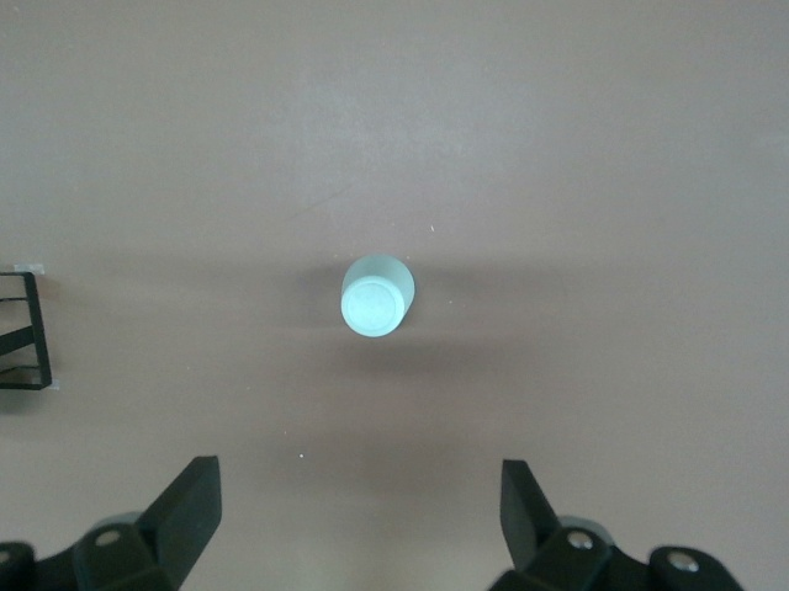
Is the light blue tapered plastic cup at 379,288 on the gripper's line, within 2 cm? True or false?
False
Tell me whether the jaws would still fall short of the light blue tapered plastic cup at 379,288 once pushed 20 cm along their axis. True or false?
True
